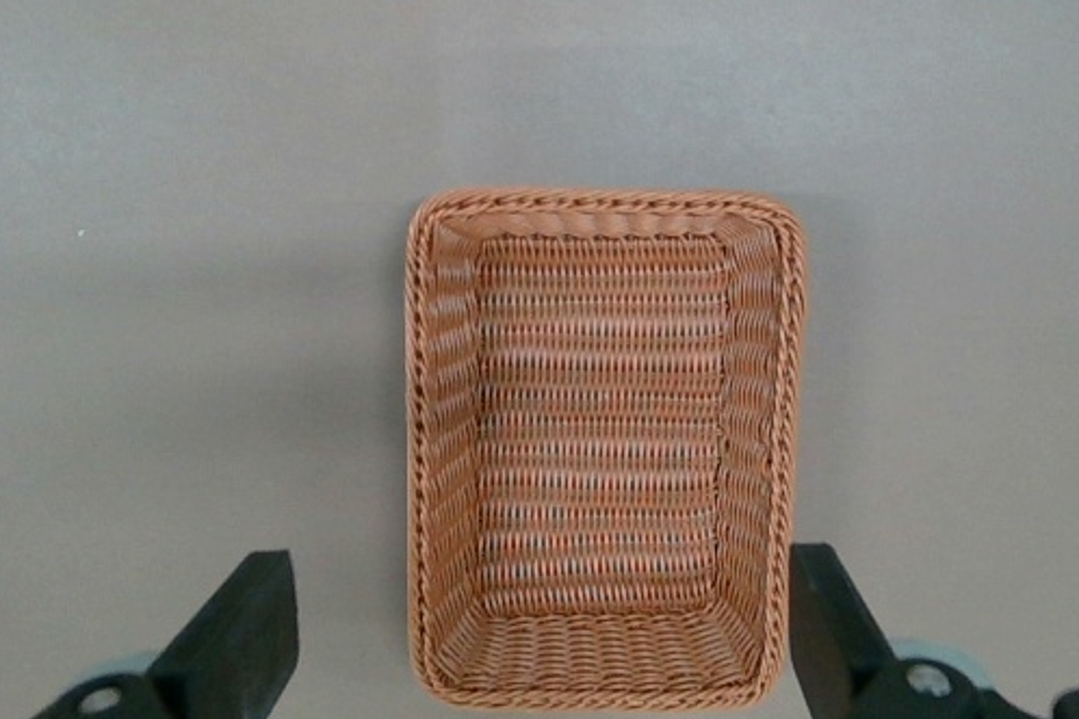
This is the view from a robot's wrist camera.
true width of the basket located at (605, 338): 243 mm
